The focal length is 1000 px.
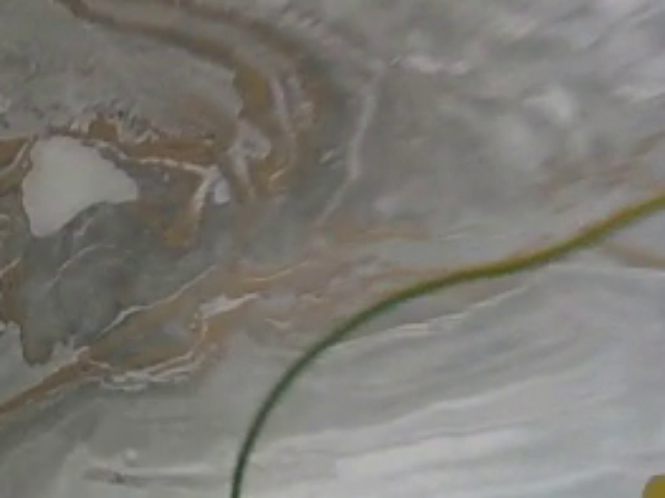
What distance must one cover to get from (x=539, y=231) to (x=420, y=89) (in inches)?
1.49

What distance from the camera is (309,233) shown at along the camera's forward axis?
19.7 centimetres

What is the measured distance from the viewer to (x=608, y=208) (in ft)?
0.71

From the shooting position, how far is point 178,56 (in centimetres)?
19.4

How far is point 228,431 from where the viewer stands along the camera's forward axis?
18.7 centimetres

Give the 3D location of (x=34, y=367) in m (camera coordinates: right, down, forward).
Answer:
(-0.055, 0.022, 0.179)

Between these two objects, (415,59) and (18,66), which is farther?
(415,59)

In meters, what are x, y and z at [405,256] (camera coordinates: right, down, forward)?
(0.014, 0.001, 0.202)

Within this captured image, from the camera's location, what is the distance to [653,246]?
218 mm

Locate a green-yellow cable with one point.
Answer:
[388,299]

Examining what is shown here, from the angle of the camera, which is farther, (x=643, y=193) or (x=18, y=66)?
(x=643, y=193)

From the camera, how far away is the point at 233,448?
0.615ft

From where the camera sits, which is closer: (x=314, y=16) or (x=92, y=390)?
(x=92, y=390)

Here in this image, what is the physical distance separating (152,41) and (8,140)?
35mm

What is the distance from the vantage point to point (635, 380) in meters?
0.21

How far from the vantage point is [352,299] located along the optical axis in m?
0.20

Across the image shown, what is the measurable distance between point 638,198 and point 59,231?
12.1 centimetres

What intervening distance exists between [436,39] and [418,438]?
0.08 metres
